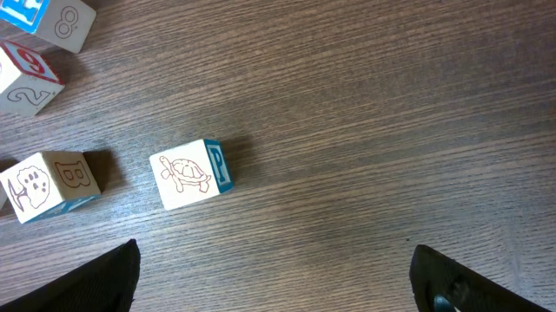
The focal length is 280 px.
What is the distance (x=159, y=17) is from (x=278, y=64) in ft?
0.266

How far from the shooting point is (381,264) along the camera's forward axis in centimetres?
16.2

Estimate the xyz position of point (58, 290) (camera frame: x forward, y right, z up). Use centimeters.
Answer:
(6.2, -4.8, -3.0)

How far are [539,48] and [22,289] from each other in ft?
1.137

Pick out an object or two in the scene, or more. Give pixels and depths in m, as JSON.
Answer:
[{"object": "turtle cube", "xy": [188, 173], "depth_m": 0.142}]

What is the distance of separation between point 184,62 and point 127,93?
0.042 meters

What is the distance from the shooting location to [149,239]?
0.577ft

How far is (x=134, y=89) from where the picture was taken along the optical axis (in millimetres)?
176

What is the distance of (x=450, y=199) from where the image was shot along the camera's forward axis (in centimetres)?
15.9

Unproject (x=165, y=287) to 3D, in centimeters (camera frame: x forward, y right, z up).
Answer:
(17.5, -6.9, -8.3)

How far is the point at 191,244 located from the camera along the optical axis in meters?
0.173

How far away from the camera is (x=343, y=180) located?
0.540 ft

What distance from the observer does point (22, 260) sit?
0.184 meters

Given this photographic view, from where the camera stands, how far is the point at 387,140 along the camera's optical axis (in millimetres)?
162

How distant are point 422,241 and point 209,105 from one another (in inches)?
5.84
